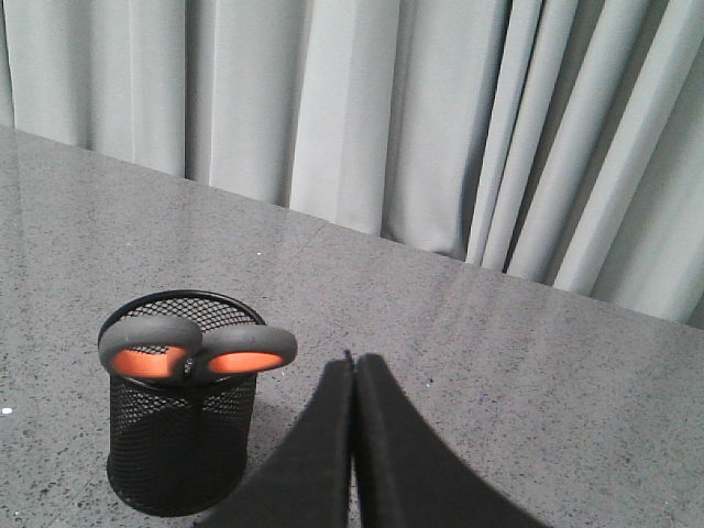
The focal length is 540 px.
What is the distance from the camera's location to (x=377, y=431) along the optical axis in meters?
0.082

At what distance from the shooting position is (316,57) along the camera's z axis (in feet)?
2.097

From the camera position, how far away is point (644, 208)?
0.628 m

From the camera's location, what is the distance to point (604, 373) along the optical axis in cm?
51.4

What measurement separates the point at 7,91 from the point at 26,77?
5.1 centimetres

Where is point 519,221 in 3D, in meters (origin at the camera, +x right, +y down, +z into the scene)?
(0.204, -0.038, 0.672)

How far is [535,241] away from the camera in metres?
0.658

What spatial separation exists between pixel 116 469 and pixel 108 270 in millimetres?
255

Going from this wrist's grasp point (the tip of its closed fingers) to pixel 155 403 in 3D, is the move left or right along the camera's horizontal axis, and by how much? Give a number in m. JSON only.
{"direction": "left", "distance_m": 0.097}

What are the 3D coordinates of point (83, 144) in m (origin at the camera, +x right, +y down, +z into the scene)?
(-0.400, -0.158, 0.796)

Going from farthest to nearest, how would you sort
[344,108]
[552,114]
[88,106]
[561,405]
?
[88,106]
[344,108]
[552,114]
[561,405]

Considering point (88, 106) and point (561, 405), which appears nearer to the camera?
point (561, 405)

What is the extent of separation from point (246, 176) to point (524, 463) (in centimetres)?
50.3

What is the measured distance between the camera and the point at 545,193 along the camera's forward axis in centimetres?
63.1

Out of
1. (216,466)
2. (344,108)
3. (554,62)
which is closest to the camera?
(216,466)

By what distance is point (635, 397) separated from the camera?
19.25 inches

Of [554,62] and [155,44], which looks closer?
[554,62]

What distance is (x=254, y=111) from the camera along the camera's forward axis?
688 mm

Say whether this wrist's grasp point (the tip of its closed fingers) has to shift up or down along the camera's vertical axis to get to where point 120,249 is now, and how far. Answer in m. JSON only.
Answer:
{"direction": "up", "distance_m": 0.035}

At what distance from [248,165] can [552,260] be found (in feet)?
1.358

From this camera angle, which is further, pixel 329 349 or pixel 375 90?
pixel 375 90

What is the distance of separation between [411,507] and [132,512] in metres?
0.294

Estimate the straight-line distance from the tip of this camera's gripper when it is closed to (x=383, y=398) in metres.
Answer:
0.026

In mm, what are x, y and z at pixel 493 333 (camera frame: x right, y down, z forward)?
(137, 81, 540)

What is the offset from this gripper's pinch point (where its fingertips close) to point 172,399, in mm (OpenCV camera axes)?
(-89, 39, 142)

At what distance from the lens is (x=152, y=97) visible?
2.316 feet

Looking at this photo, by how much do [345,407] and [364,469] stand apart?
10 mm
